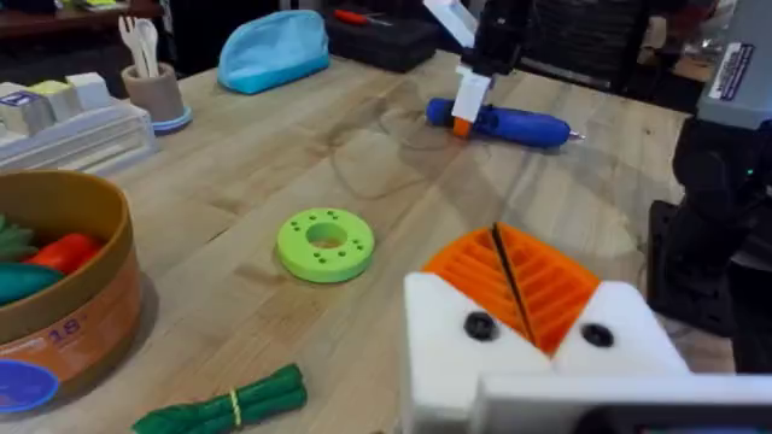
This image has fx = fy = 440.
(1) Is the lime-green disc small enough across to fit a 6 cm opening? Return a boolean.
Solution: false
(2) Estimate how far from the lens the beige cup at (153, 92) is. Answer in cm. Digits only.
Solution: 52.5
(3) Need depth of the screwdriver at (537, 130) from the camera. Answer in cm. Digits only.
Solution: 60.1
